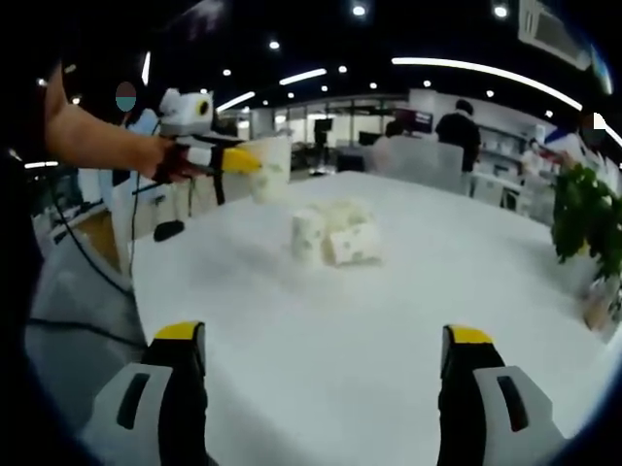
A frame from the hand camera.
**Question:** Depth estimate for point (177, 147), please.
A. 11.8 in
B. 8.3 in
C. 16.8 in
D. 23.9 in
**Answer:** B

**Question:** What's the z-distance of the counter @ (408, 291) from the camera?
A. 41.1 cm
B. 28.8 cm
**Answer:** B

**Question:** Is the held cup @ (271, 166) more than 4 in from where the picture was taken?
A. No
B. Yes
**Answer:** B

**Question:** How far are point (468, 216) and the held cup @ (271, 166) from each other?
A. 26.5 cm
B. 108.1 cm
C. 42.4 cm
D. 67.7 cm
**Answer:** D

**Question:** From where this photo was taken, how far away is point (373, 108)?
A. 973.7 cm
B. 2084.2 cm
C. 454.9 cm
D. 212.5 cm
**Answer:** C

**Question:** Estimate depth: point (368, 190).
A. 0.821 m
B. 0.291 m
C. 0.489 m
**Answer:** A

